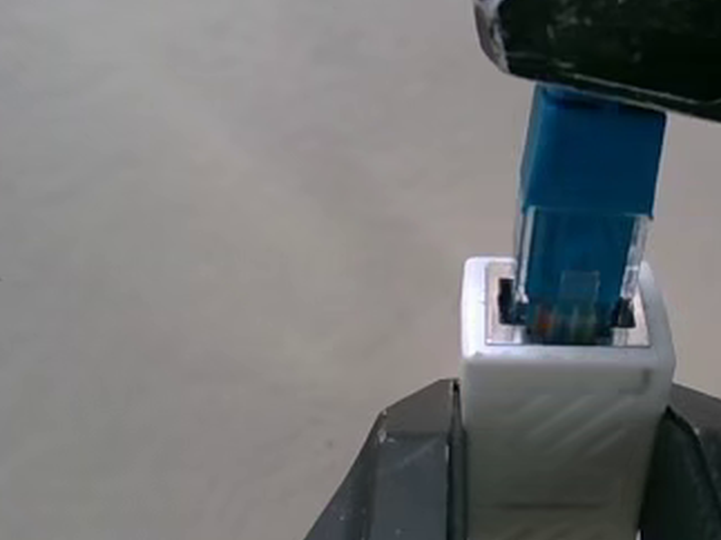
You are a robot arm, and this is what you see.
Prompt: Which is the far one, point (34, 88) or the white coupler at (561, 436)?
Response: Looks like point (34, 88).

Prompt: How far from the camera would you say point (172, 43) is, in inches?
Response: 5.1 in.

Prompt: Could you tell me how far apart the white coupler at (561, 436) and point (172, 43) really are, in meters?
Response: They're about 0.079 m apart.

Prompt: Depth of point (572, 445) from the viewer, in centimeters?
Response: About 8.5 cm.

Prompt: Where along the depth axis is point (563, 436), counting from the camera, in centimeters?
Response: 8.4 cm or so.

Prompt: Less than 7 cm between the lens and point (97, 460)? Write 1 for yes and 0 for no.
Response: 0

